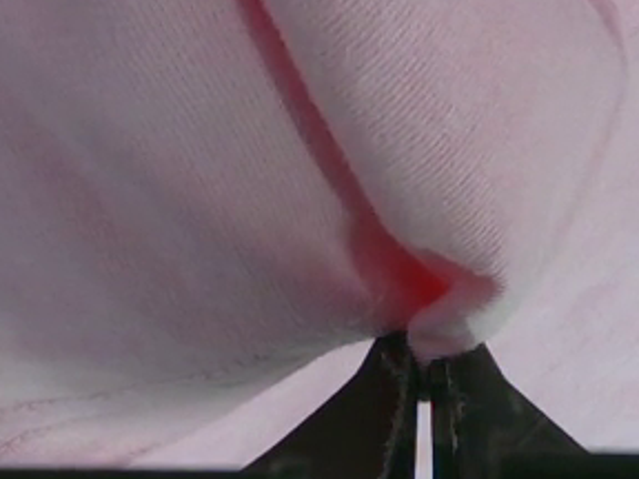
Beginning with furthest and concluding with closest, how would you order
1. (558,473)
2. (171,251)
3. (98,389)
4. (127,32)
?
(98,389)
(171,251)
(127,32)
(558,473)

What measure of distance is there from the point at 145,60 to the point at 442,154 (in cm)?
4.0

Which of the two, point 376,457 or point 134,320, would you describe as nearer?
point 376,457

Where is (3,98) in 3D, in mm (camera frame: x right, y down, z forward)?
(-40, -18, 118)

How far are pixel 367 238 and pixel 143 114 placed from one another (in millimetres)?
37

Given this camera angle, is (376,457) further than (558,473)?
Yes

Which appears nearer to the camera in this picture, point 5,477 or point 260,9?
point 5,477

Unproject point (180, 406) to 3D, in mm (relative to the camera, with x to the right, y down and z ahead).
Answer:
(-25, 31, 169)

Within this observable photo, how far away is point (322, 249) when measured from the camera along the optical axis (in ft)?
0.44

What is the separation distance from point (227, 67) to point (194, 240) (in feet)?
0.10

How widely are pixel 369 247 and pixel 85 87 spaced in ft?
0.15

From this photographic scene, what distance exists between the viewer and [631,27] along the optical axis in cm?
15.4

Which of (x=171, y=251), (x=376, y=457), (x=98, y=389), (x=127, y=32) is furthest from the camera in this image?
(x=98, y=389)

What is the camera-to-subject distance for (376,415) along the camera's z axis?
0.09 metres

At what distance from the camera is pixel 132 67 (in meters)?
0.12

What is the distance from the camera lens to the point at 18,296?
0.14 metres

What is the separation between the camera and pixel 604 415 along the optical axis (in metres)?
0.26

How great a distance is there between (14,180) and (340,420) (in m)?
0.06

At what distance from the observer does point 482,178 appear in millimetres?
121

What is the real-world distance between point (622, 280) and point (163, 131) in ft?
0.44

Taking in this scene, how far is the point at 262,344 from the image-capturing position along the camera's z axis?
0.494ft

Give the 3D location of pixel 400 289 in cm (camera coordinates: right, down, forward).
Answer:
(1.3, 0.8, 13.5)

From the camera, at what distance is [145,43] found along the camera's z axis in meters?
0.11
